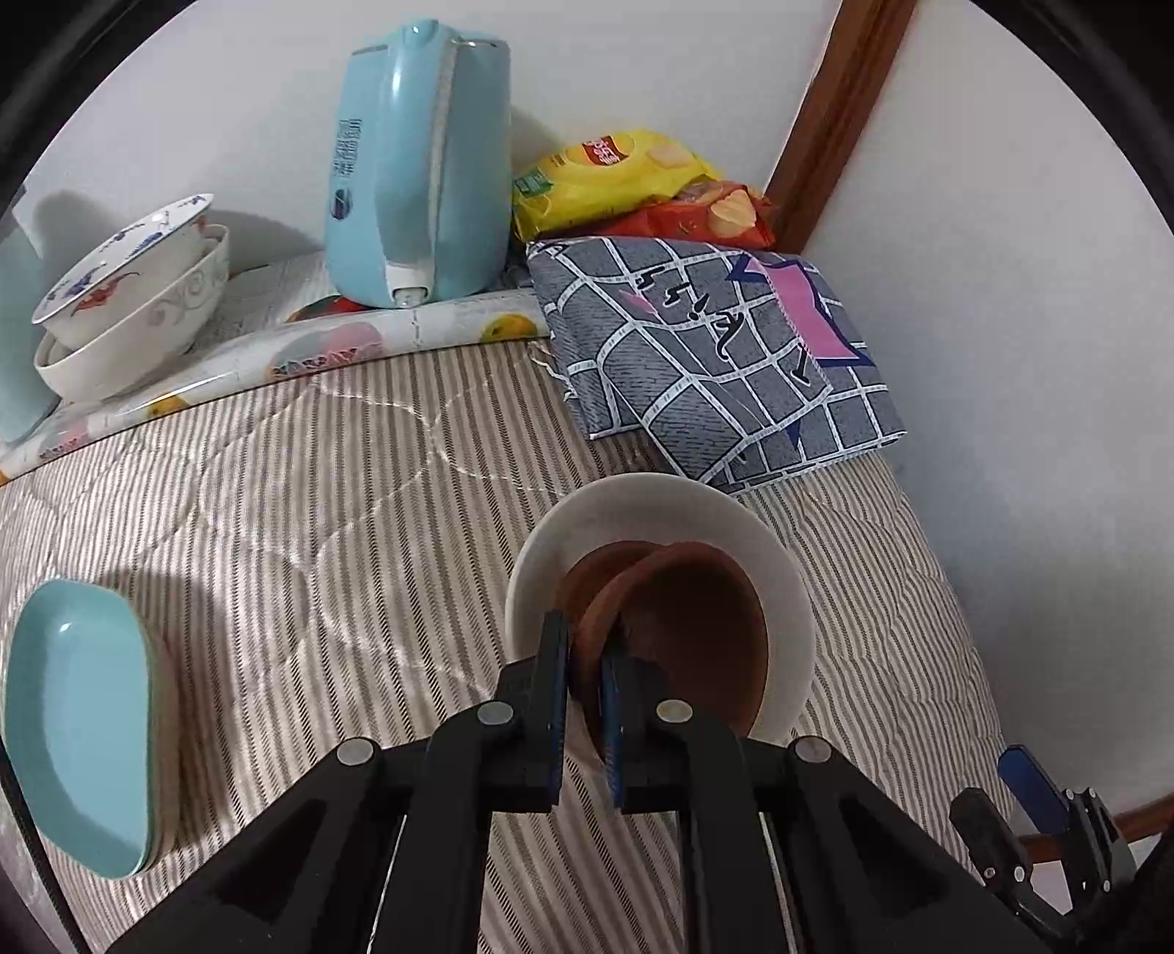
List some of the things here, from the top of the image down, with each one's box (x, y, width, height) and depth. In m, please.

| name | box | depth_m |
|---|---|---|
| yellow snack bag | [513, 129, 208, 112] | 0.290 |
| red snack bag | [590, 180, 184, 70] | 0.280 |
| gray patterned cloth | [528, 237, 377, 255] | 0.273 |
| gray patterned cloth | [0, 343, 1010, 611] | 0.190 |
| white bowl | [505, 473, 310, 290] | 0.183 |

